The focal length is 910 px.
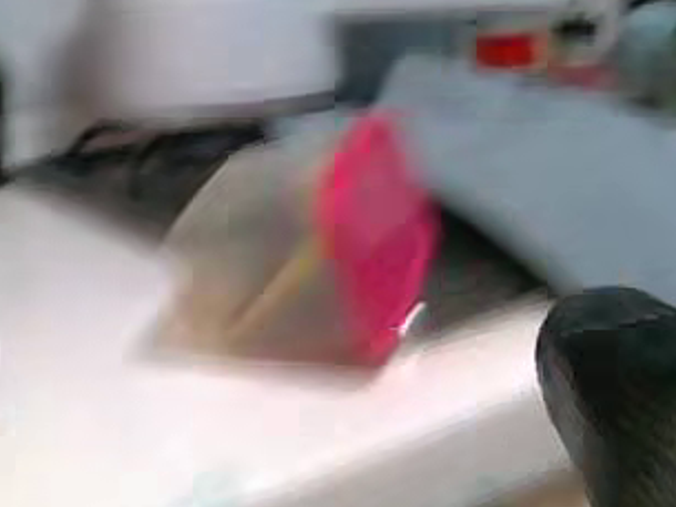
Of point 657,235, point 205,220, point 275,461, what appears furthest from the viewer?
point 657,235

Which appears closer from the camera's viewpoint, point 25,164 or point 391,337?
point 391,337

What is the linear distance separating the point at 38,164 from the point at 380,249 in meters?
0.433

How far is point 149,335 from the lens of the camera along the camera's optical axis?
35.6 centimetres

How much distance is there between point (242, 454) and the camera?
0.888 feet

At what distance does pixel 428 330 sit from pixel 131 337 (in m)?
0.116

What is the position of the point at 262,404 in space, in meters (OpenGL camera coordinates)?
(-0.026, -0.050, -0.301)

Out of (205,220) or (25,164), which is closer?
(205,220)

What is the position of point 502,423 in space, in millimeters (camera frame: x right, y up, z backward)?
(53, -56, -311)

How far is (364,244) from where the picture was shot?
0.317m

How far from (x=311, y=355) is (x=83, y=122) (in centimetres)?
53.8

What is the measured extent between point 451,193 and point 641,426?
12.66 inches

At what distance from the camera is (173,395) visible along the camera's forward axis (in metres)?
0.307

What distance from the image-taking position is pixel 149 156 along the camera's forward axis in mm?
599

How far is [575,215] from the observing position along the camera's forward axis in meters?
0.394

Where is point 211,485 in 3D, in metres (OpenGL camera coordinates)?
(-0.036, -0.066, -0.255)

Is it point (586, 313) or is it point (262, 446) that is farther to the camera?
point (262, 446)

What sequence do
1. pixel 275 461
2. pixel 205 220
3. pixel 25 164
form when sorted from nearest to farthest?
pixel 275 461
pixel 205 220
pixel 25 164

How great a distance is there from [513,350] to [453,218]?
0.091 m

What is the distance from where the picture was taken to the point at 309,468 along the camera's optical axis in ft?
0.875

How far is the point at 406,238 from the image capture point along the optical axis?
35.7 cm

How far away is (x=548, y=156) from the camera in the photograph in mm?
433

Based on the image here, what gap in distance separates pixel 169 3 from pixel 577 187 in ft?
0.987
